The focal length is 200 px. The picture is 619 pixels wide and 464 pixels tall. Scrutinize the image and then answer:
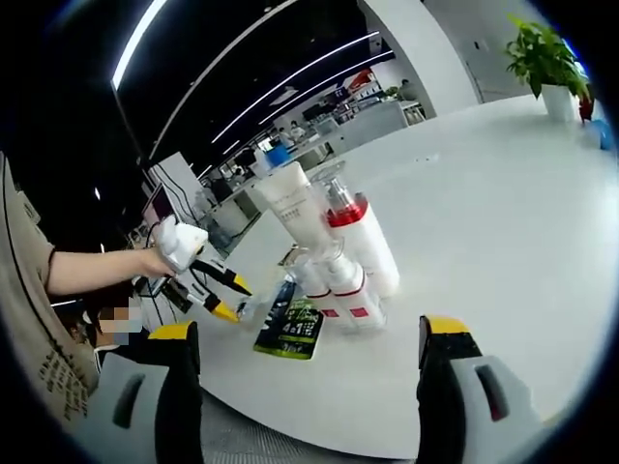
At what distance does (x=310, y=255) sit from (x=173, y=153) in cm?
475.0

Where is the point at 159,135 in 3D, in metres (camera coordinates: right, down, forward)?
(-2.677, -1.709, 2.623)

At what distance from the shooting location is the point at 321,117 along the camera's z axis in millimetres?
4161

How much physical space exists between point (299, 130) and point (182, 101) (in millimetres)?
2849

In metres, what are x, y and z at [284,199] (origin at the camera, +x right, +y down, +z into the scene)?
(-0.024, -0.032, 0.207)

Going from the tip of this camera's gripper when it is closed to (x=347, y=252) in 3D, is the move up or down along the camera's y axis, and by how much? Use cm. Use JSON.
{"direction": "up", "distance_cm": 3.8}

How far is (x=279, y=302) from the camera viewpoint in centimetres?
33.0

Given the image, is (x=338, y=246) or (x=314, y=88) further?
(x=314, y=88)

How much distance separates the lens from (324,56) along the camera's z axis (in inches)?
120.95

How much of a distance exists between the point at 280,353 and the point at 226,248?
328.2cm

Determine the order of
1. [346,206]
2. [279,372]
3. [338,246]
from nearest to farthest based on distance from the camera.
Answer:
1. [338,246]
2. [346,206]
3. [279,372]

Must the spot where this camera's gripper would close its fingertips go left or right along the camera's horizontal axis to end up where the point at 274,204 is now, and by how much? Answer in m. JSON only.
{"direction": "left", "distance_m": 0.048}

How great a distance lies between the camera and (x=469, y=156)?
0.349 m

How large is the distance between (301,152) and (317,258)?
2.687 metres

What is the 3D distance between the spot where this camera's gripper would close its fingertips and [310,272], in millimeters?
48

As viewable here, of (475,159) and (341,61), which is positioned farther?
(341,61)

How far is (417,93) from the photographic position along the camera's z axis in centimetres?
198.8

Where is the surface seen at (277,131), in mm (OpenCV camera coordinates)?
(-760, -2416, 4514)

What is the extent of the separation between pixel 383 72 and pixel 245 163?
3610 mm

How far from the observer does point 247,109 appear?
3725mm

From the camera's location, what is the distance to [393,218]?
0.348m

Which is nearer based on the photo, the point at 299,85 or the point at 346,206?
the point at 346,206

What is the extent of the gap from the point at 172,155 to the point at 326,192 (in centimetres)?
468.3

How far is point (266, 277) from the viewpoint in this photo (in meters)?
0.430

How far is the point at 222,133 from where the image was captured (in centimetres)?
406.3

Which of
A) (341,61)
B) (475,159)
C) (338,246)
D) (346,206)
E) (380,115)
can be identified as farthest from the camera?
(341,61)

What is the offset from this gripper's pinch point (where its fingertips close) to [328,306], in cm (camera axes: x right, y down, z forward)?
(0.8, 1.8, 5.9)
